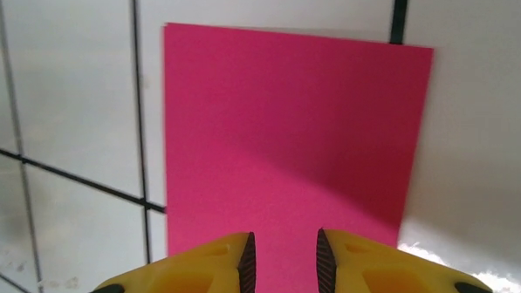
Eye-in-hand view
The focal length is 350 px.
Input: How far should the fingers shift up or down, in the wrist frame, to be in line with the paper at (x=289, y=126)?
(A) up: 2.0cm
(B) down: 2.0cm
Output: A
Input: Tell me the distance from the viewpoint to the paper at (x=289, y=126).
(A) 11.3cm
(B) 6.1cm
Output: A
